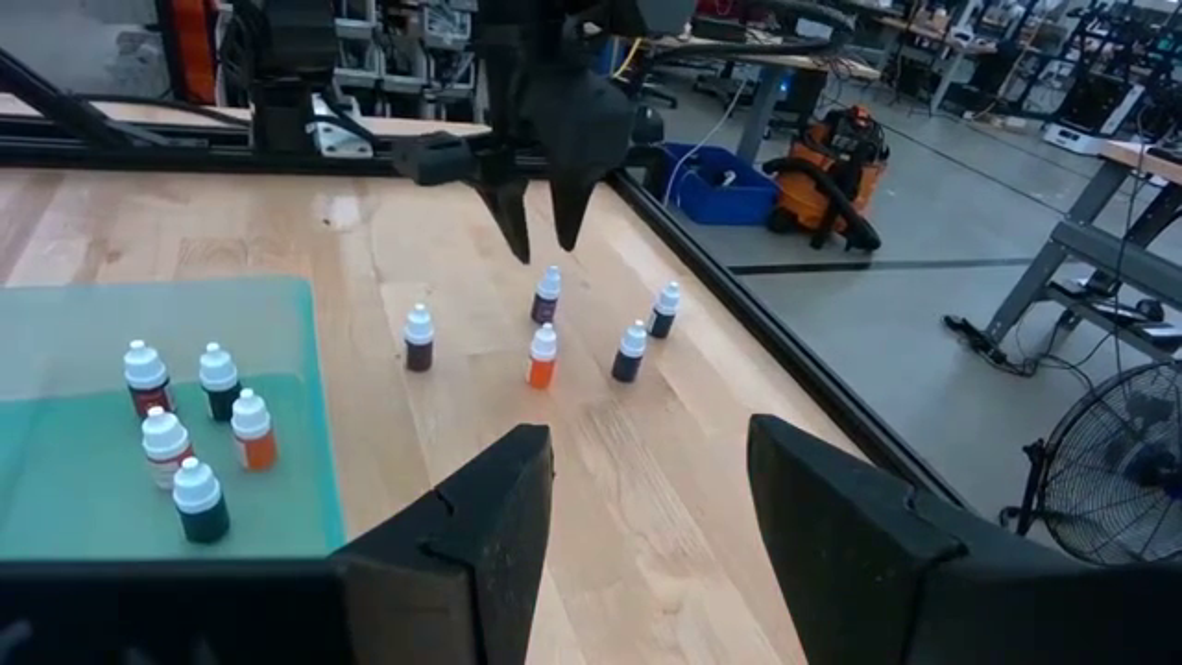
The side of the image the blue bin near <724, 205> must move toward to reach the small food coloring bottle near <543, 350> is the left.
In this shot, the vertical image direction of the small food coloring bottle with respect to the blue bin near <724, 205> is down.
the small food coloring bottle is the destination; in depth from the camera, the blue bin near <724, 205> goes closer
